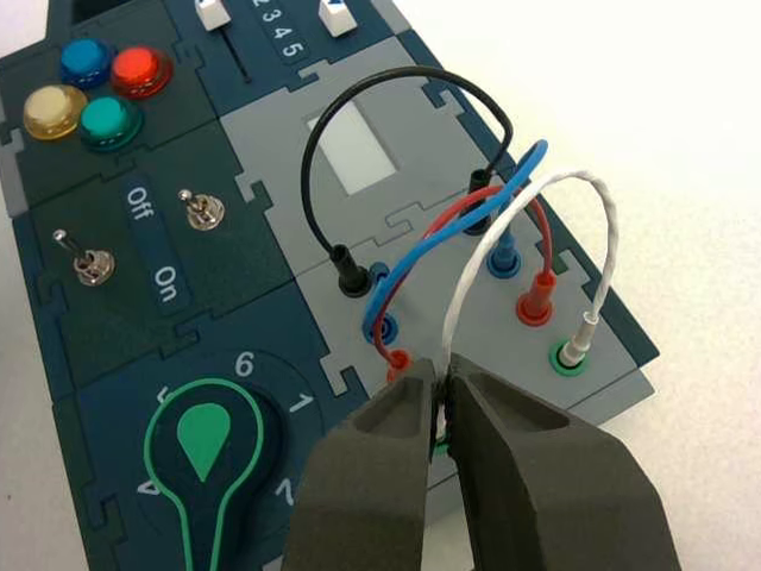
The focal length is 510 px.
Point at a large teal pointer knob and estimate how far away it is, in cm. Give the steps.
Location: (212, 439)
Opposite edges: (144, 442), (251, 495)
Apparent size = √((251 − 144)² + (495 − 442)²) = 119 px
Real size ≈ 4.1 cm
Depth = focal length × real size / apparent size = 510 × 4.1 / 119 = 17.6 cm
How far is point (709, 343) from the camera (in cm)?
27.3
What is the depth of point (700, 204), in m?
0.30
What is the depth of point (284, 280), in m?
0.21
